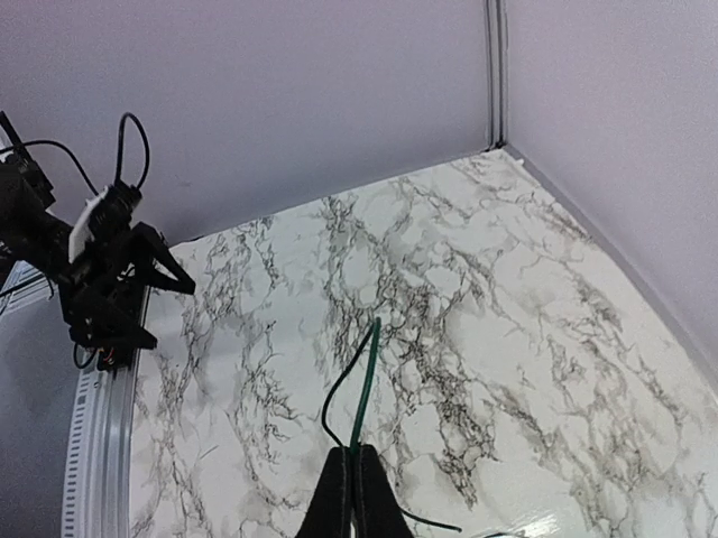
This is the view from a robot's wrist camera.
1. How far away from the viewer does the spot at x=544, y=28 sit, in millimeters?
Estimated at 471 mm.
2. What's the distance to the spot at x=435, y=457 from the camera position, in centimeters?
Depth: 35.0 cm.
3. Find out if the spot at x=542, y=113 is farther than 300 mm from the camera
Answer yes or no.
Yes
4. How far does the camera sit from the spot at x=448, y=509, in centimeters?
Its depth is about 31.0 cm.
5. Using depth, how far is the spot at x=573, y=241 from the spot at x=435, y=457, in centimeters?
About 36.7 cm.
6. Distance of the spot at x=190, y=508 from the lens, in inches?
13.7 in.
